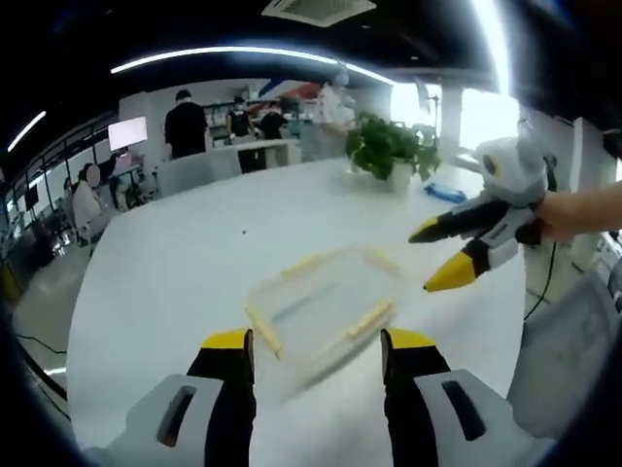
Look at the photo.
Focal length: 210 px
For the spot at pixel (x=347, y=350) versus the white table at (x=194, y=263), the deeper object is the white table at (x=194, y=263).
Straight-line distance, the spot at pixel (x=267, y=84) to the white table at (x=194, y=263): 503 cm.
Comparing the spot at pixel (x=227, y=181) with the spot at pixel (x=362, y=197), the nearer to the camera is the spot at pixel (x=362, y=197).
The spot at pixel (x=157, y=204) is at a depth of 70 cm.
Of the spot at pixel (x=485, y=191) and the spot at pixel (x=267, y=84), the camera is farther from the spot at pixel (x=267, y=84).
